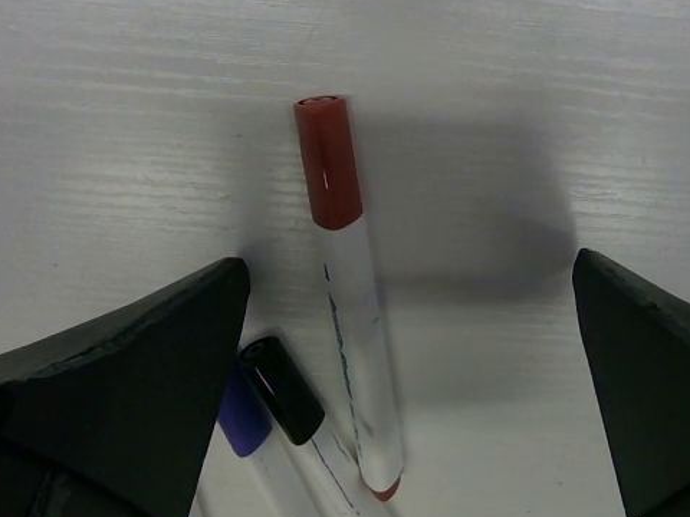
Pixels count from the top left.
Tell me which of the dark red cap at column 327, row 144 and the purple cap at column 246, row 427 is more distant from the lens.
the purple cap
